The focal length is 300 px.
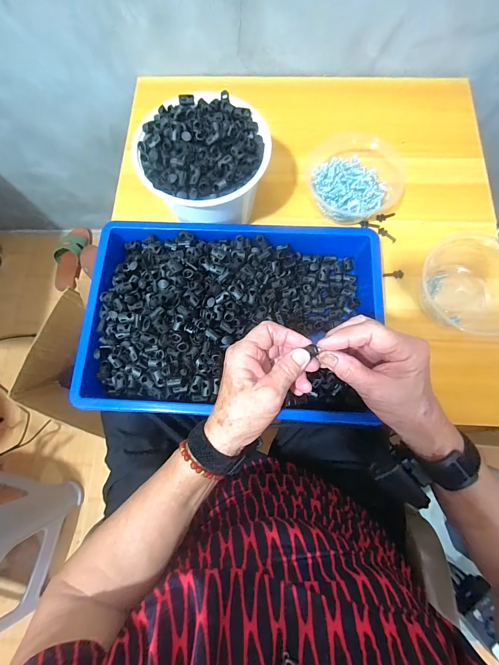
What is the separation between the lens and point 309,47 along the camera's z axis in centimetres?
50.5

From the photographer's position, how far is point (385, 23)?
46.2cm

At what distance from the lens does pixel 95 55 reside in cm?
53.1

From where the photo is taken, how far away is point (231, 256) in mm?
391

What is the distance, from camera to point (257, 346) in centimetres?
29.2

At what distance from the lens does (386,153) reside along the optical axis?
42.2 cm

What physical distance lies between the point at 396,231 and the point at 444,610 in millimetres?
485

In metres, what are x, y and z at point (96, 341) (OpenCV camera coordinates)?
(-0.192, 0.012, 0.375)

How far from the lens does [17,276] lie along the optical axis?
103.2cm

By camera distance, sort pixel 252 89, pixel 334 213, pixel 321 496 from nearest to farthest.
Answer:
pixel 321 496 → pixel 334 213 → pixel 252 89

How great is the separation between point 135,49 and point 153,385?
58.2 cm

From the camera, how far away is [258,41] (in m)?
0.500

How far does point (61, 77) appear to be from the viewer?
56.5 cm

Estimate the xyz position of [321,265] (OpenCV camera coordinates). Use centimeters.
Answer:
(10.3, -9.7, 42.9)

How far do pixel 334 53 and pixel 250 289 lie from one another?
46.6 cm

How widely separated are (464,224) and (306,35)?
399 millimetres

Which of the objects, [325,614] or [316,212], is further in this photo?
[316,212]

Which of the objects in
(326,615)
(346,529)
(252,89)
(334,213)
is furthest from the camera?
(252,89)

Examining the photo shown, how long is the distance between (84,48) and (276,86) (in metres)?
0.340

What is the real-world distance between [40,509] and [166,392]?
0.668m

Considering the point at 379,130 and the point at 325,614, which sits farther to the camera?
the point at 379,130

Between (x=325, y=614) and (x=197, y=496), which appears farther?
(x=197, y=496)

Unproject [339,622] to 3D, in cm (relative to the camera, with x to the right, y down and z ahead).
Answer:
(6.8, 22.1, 22.9)
